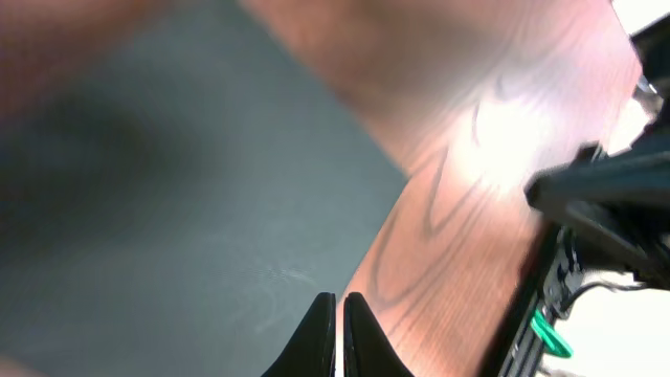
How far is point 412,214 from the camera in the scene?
0.36 metres

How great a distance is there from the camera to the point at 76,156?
22.1 centimetres

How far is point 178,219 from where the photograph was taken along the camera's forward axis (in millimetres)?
247

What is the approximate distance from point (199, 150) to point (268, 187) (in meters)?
0.06

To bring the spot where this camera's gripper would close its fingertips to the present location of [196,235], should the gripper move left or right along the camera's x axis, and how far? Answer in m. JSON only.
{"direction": "left", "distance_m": 0.104}

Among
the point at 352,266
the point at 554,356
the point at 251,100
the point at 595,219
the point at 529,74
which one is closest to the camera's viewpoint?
the point at 595,219

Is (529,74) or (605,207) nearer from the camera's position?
(605,207)

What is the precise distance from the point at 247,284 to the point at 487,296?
285mm

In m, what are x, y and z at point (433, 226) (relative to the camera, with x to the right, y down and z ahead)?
(0.105, 0.040, 0.370)

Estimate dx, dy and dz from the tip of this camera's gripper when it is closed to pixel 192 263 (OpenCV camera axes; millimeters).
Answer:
(-105, 20, 152)

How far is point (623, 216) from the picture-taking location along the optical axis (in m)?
0.16

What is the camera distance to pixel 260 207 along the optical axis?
27.8 centimetres

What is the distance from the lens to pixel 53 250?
0.21m

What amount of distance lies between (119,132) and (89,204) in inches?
2.08

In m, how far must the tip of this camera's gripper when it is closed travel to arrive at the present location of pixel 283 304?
0.20

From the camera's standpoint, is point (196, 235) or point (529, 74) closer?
point (196, 235)

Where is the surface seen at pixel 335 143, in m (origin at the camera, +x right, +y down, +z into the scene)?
(-0.002, -0.043, 0.322)

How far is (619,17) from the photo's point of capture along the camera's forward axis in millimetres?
708

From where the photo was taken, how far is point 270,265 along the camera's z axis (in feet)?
0.91

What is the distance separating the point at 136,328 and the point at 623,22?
99.5cm

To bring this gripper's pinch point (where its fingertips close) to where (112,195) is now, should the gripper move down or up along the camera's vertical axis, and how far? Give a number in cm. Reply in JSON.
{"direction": "up", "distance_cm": 3.0}

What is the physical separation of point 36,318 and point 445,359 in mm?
346

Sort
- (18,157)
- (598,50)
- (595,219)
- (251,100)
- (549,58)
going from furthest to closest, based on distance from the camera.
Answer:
(598,50) > (549,58) > (251,100) > (18,157) > (595,219)

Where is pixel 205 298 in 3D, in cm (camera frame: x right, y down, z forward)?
(-9.7, 8.0, 24.9)

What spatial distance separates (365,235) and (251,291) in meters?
0.12

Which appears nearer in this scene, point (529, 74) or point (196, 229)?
point (196, 229)

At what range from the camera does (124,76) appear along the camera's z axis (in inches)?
9.49
